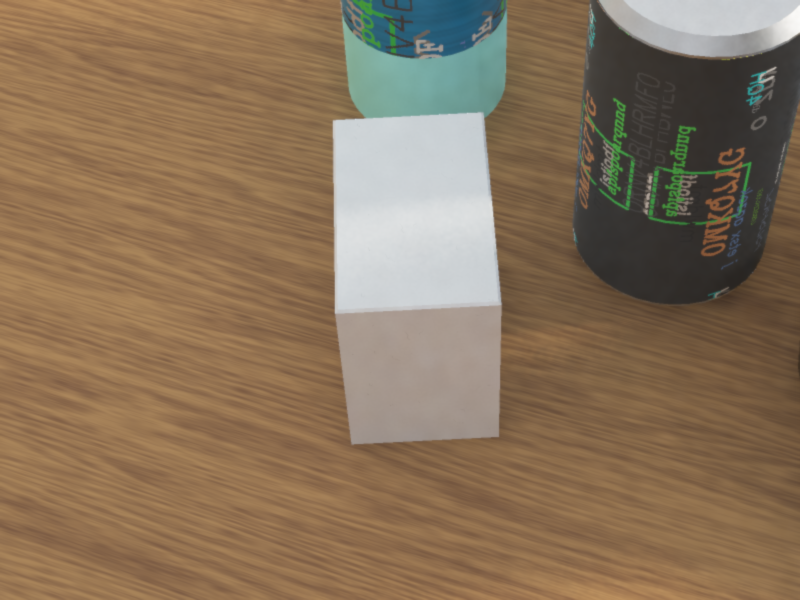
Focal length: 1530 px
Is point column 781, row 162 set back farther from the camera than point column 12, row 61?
Nope.
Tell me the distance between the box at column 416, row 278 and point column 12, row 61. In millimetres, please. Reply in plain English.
Somewhere around 243 mm.
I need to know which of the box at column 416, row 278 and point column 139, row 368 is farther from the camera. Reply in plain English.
Point column 139, row 368 is more distant.
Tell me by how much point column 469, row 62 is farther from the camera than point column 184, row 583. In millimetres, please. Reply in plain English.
That's about 82 mm.
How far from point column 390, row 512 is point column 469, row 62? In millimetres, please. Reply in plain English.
It comes to 168 mm.
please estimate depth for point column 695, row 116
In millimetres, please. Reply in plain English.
About 439 mm.
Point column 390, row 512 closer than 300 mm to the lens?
Nope.
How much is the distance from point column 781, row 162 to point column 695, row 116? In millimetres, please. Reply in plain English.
Just about 52 mm.
